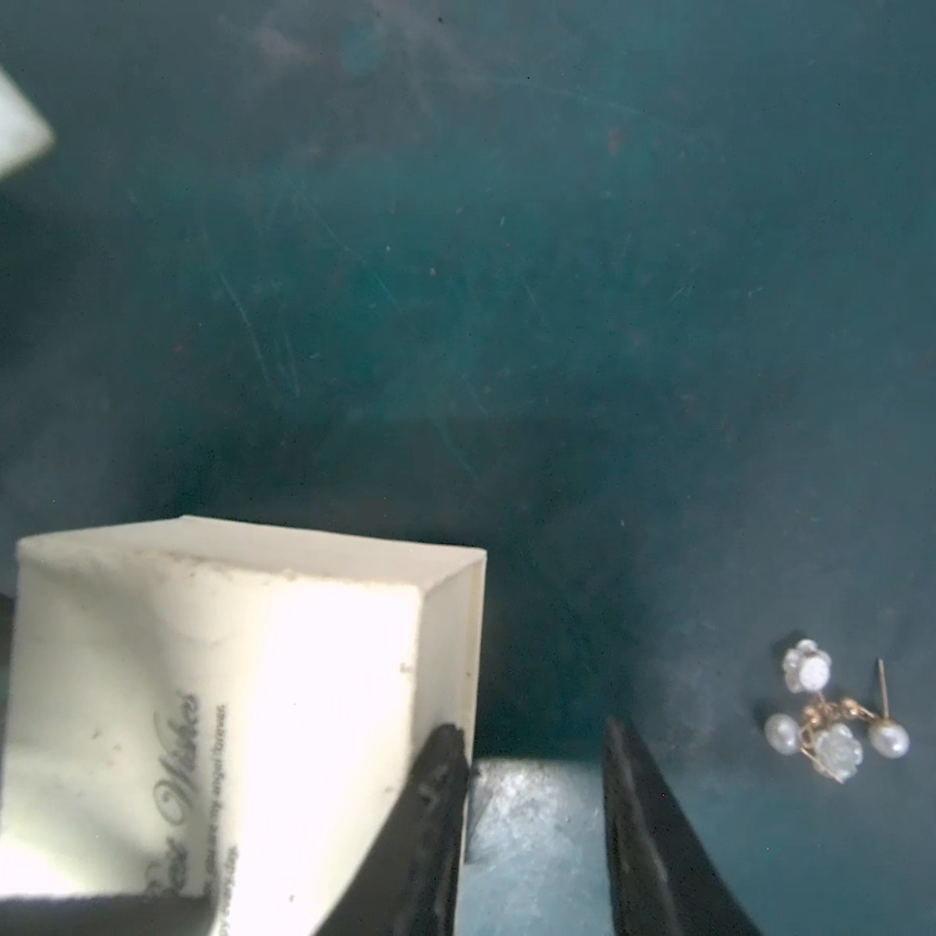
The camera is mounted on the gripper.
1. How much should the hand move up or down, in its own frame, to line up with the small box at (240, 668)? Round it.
2 centimetres up
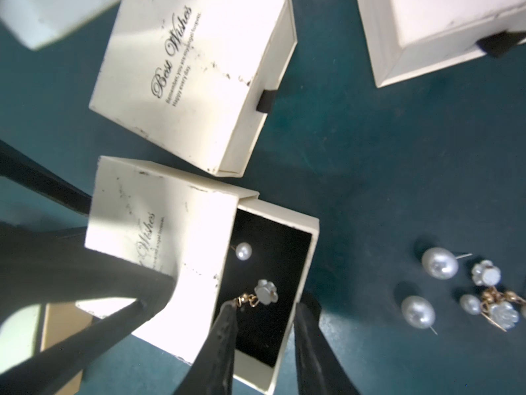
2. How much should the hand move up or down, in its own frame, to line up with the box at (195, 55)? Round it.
10 centimetres up
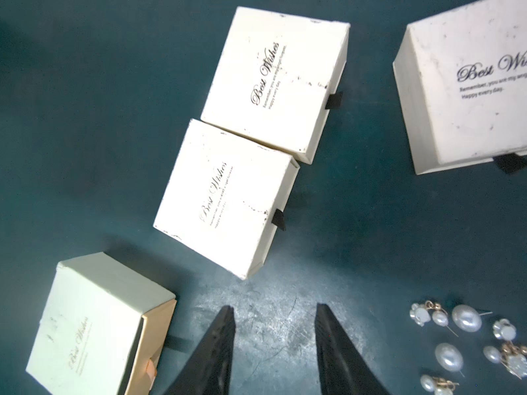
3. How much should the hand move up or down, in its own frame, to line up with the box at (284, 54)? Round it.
10 centimetres up
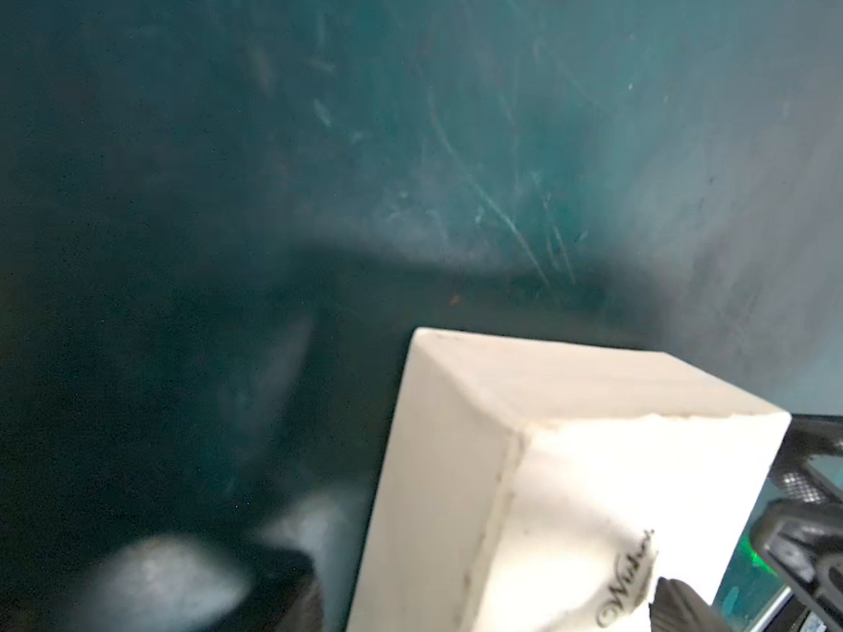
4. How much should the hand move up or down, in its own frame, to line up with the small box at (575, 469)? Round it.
4 centimetres up
